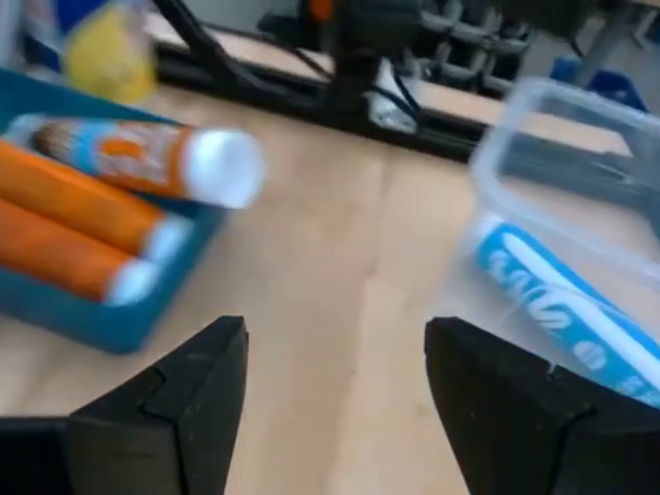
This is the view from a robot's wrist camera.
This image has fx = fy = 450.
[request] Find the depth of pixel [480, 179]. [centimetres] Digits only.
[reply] 23.6
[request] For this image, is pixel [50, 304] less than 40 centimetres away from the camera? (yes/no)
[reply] Yes.
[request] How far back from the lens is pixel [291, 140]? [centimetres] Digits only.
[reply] 49.4
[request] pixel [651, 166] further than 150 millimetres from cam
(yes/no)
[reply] Yes.
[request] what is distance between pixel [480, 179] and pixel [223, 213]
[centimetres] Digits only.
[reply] 22.4
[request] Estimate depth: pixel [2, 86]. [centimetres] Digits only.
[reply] 36.8
